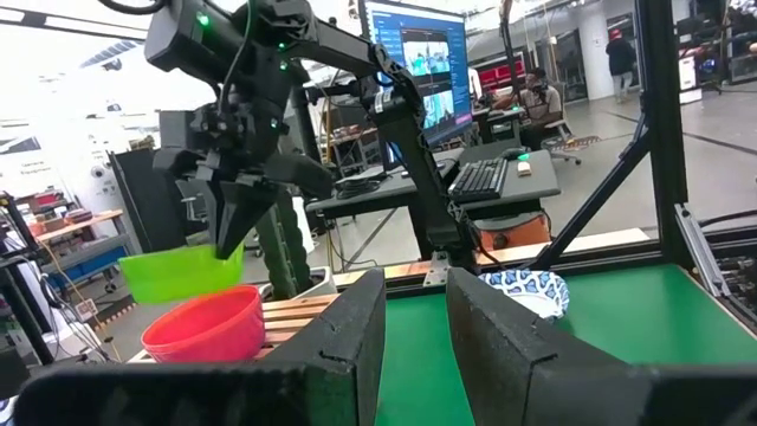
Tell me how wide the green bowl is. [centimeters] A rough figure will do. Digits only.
5
